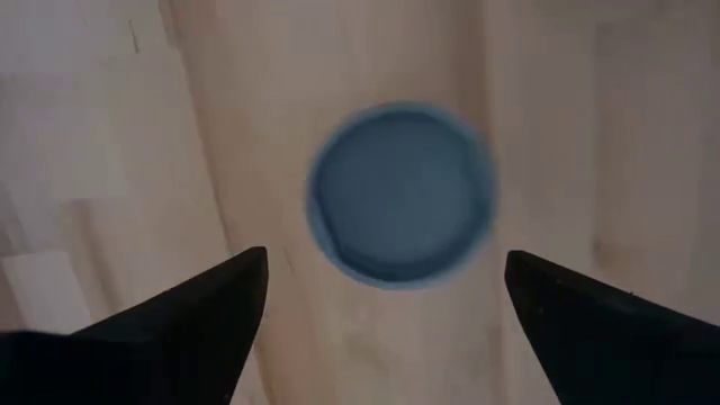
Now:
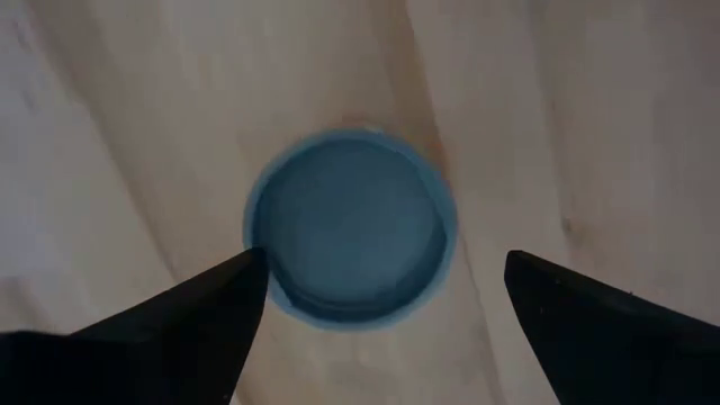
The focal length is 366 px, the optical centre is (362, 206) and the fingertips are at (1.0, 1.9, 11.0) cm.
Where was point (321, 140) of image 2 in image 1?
[384, 110]
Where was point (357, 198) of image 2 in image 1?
[406, 171]
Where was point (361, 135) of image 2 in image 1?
[423, 108]
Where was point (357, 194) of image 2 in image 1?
[407, 167]
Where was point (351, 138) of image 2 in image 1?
[412, 111]
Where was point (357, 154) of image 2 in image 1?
[414, 130]
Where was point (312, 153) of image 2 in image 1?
[374, 123]
